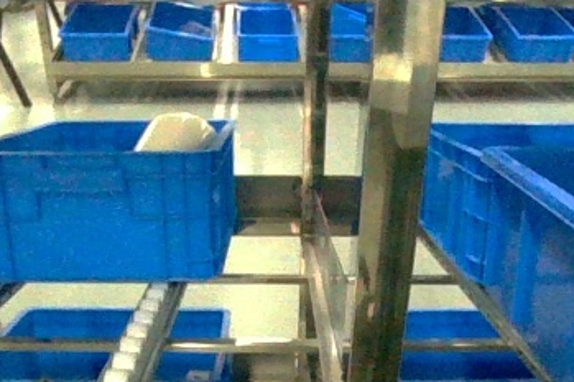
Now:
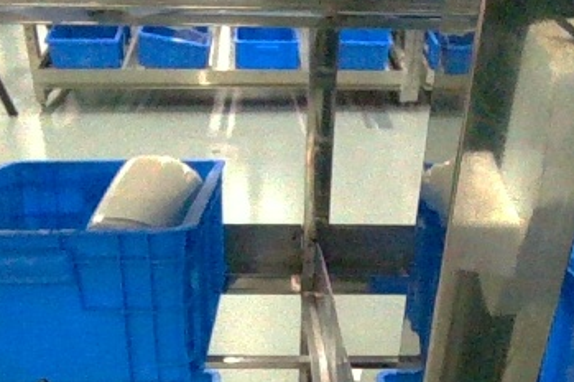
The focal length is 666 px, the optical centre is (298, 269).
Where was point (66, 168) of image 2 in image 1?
[101, 128]
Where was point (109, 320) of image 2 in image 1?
[150, 224]
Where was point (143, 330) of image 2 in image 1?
[177, 232]
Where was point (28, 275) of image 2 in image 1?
[89, 187]
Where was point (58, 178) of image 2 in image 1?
[95, 136]
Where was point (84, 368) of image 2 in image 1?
[130, 263]
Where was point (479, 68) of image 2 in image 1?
out of view
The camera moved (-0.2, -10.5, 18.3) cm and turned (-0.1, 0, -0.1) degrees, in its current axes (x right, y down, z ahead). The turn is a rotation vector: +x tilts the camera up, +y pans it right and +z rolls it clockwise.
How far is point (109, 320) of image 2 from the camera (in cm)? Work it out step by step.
Match in image 1: (150, 224)
Lens distortion: small
Corrected for the turn = (150, 224) rotated by (0.1, 0, 0.1) degrees = (150, 223)
Disparity in y = 223 - 320 = -97 px
Pixels from centre = 223 - 269 = -46 px
Depth = (focal length * move down - pixels from centre * move ahead) / disparity = (666 * (-10.5) - (-46) * 18.3) / (-97) = (-6993 - (-841.8)) / (-97) = -6151.2 / (-97) = 63.4 cm
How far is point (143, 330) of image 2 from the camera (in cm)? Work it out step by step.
Match in image 1: (177, 232)
Lens distortion: small
Corrected for the turn = (177, 232) rotated by (0.1, 0, 0.1) degrees = (177, 231)
Disparity in y = 231 - 330 = -99 px
Pixels from centre = 231 - 269 = -38 px
Depth = (focal length * move down - pixels from centre * move ahead) / disparity = (666 * (-10.5) - (-38) * 18.3) / (-99) = (-6993 - (-695.4)) / (-99) = -6297.6 / (-99) = 63.6 cm
